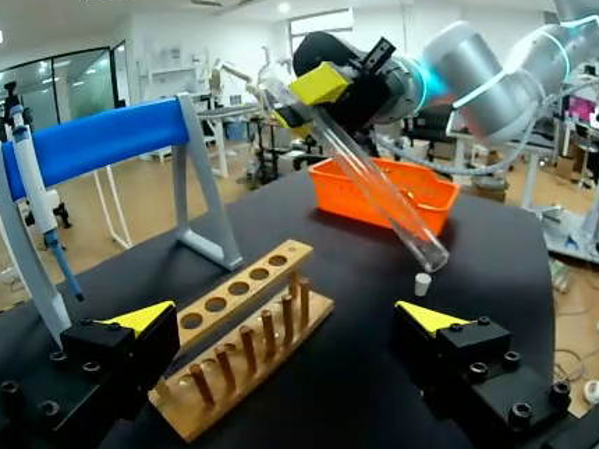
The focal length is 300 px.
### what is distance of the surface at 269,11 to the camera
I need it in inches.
About 183.9 in from the camera.

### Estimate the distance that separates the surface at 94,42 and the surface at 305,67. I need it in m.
I get 6.101 m.

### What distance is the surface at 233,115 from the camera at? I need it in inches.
Around 120.3 in.

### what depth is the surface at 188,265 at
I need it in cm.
Estimated at 46.8 cm.

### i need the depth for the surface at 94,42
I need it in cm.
It's about 376.7 cm away.

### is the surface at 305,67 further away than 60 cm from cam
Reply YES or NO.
NO

